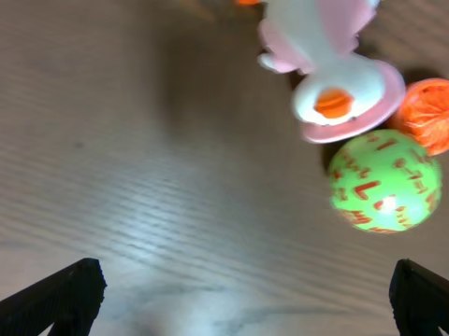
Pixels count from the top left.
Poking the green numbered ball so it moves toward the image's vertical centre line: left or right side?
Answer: right
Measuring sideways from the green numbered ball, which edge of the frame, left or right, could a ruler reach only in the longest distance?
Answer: left
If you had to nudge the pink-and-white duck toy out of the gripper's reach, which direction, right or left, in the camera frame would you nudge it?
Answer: right
